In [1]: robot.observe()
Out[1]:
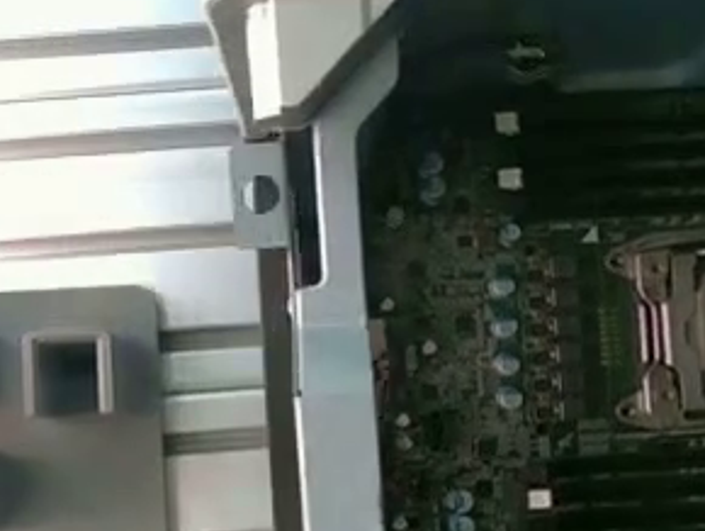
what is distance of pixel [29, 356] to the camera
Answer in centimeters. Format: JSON {"value_cm": 32.5}
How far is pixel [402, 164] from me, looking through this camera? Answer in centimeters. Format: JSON {"value_cm": 36.6}
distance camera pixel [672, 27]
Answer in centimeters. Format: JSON {"value_cm": 32.6}
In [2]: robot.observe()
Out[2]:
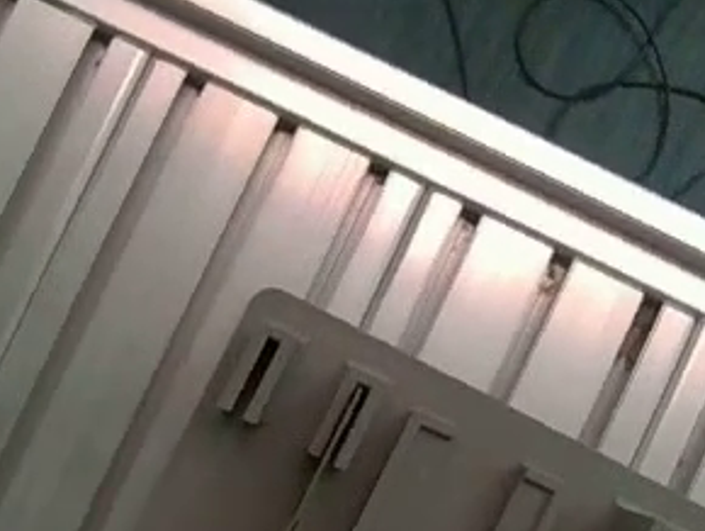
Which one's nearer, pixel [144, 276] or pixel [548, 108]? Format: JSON {"value": "pixel [144, 276]"}
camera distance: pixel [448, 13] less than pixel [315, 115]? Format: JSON {"value": false}
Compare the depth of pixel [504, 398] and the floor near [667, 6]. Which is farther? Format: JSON {"value": "floor near [667, 6]"}
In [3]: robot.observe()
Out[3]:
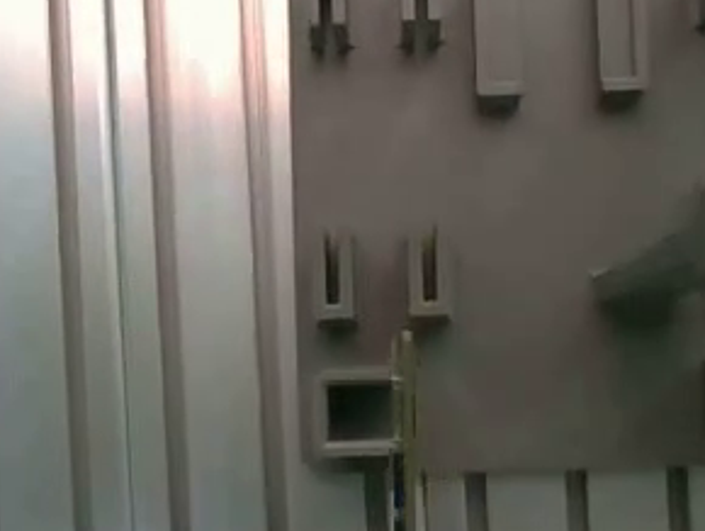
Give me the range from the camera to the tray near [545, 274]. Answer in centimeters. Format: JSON {"value_cm": 37.8}
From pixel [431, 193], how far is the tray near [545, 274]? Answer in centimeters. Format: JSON {"value_cm": 5.4}
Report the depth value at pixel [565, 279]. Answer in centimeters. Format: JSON {"value_cm": 37.8}
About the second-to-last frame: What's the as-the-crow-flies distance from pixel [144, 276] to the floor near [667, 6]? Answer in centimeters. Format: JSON {"value_cm": 108.8}
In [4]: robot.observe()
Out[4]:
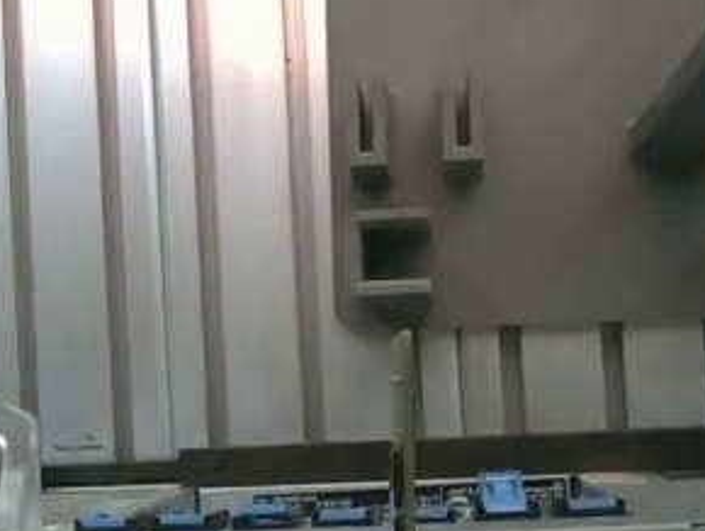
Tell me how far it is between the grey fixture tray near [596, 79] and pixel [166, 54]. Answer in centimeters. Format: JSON {"value_cm": 17.4}
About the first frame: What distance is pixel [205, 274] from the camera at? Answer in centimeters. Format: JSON {"value_cm": 37.5}
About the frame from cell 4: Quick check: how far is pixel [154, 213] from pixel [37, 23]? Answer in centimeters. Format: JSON {"value_cm": 9.6}
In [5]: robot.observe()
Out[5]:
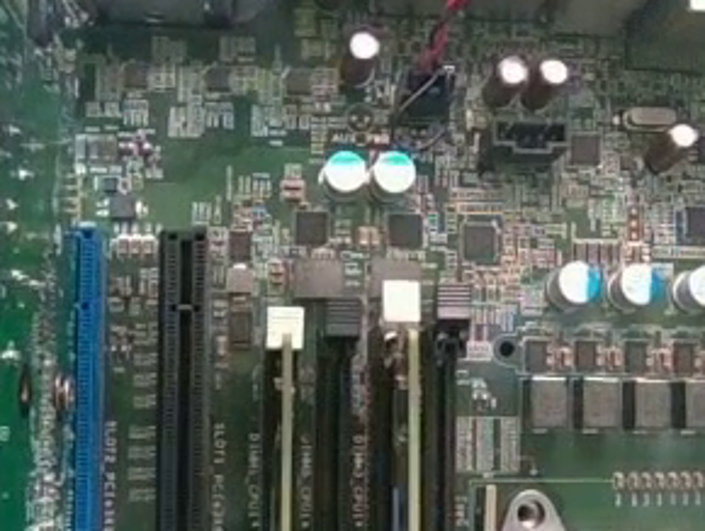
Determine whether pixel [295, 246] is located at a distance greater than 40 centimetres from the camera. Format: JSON {"value": false}
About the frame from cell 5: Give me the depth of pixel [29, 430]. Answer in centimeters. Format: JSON {"value_cm": 14.0}
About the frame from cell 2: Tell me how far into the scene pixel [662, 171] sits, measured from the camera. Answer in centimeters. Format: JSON {"value_cm": 125.4}
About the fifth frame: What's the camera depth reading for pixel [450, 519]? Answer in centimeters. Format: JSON {"value_cm": 18.3}
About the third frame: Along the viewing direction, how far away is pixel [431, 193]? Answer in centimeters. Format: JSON {"value_cm": 38.4}
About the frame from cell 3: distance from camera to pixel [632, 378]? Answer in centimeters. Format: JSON {"value_cm": 37.2}
